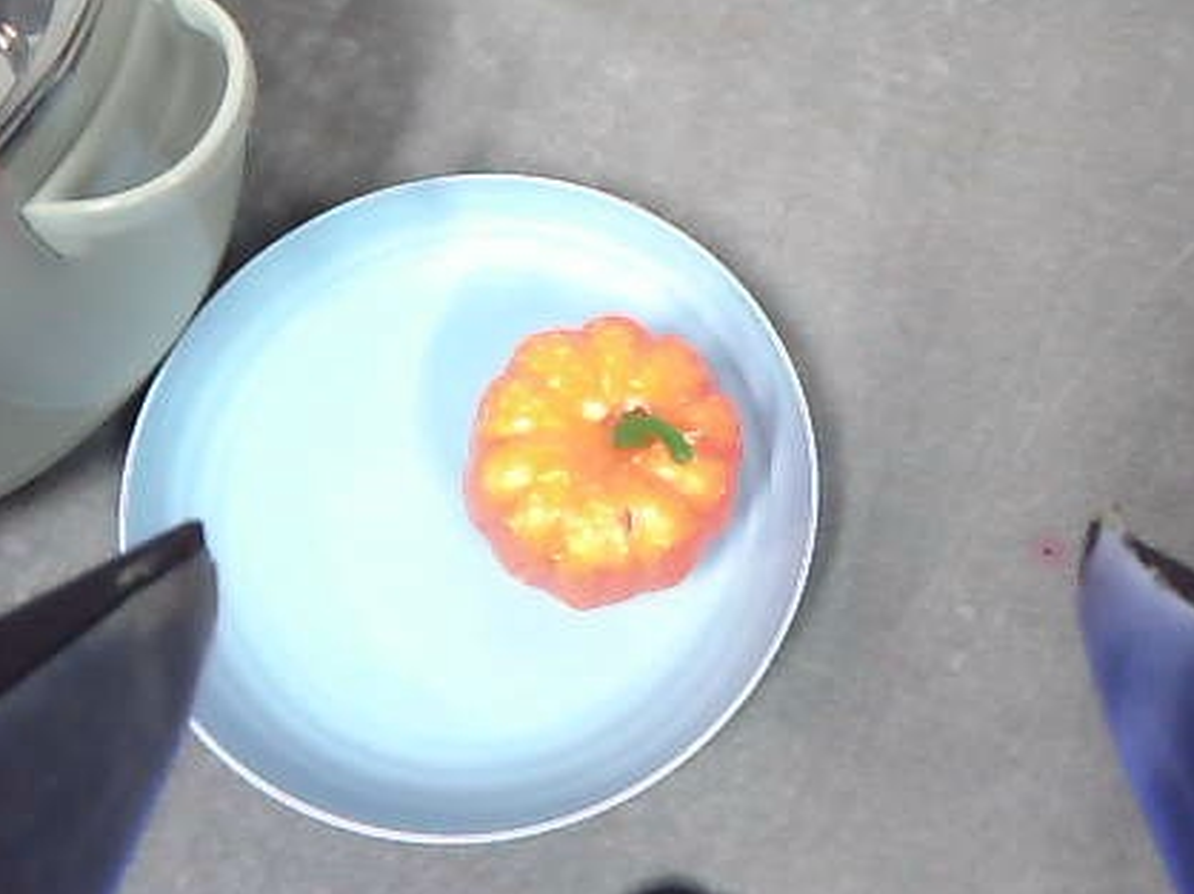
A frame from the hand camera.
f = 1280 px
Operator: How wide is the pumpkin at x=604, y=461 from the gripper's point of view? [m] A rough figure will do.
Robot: Best guess: 0.08 m.
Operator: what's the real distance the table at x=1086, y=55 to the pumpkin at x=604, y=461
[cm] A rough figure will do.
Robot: My estimate is 25 cm.
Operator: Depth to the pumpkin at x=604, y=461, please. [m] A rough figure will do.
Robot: Looks like 0.35 m.
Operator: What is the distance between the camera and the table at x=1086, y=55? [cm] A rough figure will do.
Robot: It's about 47 cm away.
